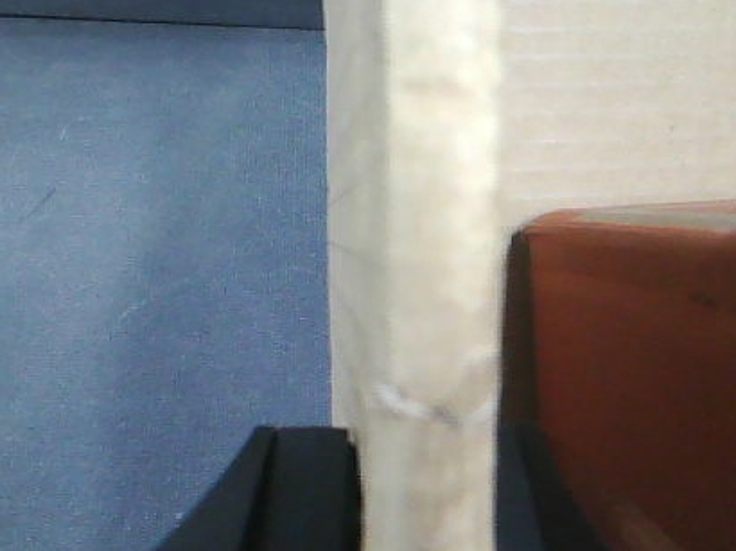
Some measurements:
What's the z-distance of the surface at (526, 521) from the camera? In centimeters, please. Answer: 8.6
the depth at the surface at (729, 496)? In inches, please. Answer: 5.4
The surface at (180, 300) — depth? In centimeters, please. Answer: 55.6
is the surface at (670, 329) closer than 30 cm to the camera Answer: Yes
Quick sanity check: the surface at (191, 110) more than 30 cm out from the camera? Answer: Yes
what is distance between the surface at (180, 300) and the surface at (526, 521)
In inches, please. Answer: 19.2
